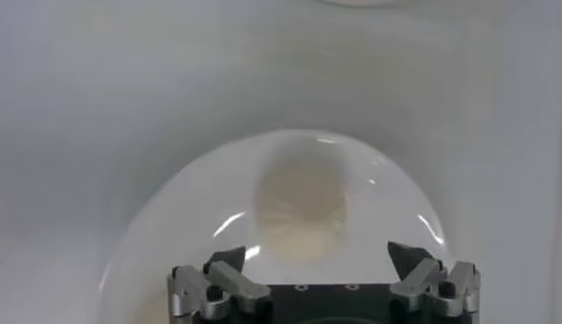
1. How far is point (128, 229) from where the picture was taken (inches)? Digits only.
11.3
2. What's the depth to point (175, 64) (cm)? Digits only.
30.1
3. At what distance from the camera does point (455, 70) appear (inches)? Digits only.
14.6
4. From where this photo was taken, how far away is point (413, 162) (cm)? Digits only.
35.8
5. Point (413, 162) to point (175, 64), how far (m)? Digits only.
0.247
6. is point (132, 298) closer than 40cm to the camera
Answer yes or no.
yes
